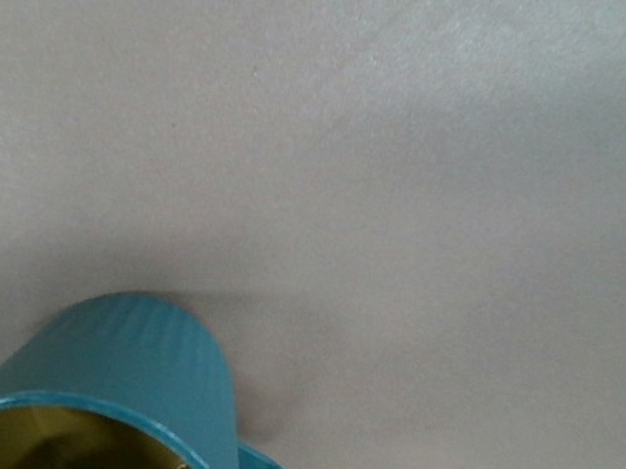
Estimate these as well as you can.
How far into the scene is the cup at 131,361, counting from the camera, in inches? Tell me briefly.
The cup at 131,361 lies at roughly 5.5 in from the camera.
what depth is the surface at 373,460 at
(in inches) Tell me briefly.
In this image, the depth of the surface at 373,460 is roughly 8.5 in.
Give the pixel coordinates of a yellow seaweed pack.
This image doesn't seem to have a yellow seaweed pack in it.
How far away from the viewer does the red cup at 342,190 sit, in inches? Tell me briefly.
I can't find the red cup in this picture.
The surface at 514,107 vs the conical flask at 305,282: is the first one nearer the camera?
I can't spot any conical flask.
